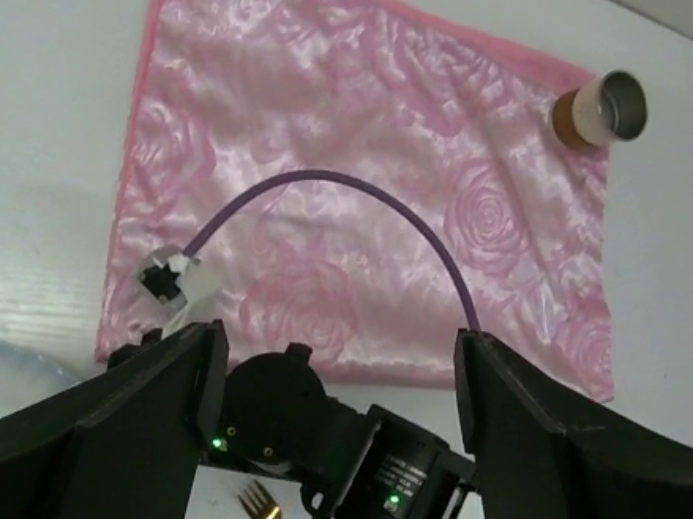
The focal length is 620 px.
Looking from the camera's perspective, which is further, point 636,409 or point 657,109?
point 657,109

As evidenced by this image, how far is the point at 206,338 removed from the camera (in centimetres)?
14.5

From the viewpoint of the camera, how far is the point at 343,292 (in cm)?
56.9

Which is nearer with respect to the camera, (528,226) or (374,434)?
(374,434)

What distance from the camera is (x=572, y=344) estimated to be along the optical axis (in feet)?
2.24

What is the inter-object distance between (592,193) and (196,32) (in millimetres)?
481

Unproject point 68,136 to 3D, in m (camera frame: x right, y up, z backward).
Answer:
(-0.215, 0.095, -0.484)

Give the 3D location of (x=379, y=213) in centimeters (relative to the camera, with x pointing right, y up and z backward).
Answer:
(3.2, 4.4, -59.7)

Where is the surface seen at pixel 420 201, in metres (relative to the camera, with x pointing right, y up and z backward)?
(0.074, 0.058, -0.620)

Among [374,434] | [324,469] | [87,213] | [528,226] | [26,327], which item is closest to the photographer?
[324,469]

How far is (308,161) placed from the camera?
569mm

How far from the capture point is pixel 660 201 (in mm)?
797

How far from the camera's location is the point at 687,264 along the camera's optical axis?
31.80 inches

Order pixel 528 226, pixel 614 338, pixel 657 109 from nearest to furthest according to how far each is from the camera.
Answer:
pixel 528 226
pixel 614 338
pixel 657 109

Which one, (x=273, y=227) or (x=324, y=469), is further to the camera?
(x=273, y=227)

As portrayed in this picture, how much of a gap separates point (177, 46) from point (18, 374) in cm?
29.0

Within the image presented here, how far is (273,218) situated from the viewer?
0.55m

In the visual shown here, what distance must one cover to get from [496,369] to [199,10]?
0.51 metres

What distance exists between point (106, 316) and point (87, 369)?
0.04 metres

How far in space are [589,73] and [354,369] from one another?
48.5 centimetres

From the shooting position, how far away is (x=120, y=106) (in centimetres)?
50.4

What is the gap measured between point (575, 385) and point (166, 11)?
549 millimetres

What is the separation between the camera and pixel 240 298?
0.52 metres
